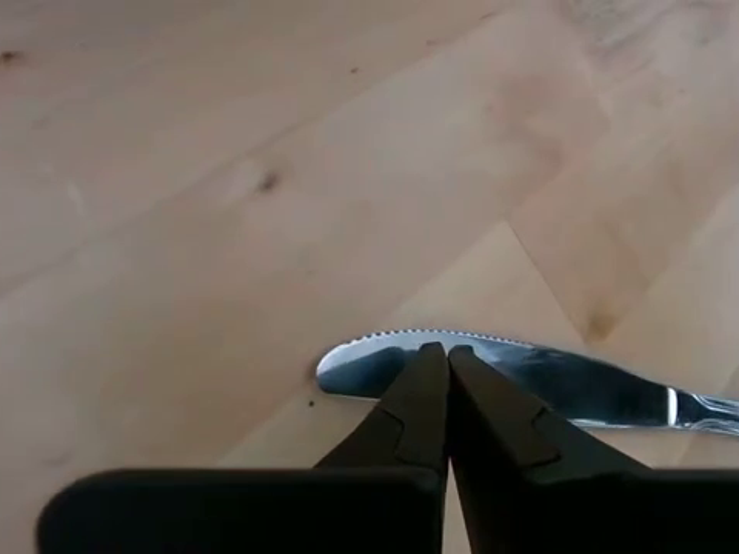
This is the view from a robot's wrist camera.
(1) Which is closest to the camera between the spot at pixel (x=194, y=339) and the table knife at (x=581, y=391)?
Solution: It's the spot at pixel (x=194, y=339).
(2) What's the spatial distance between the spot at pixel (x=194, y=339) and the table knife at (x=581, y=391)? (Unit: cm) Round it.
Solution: Best guess: 10 cm.
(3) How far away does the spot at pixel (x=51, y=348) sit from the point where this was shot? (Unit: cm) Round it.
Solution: Estimated at 9 cm.
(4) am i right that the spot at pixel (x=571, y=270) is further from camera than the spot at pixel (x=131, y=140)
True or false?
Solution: true
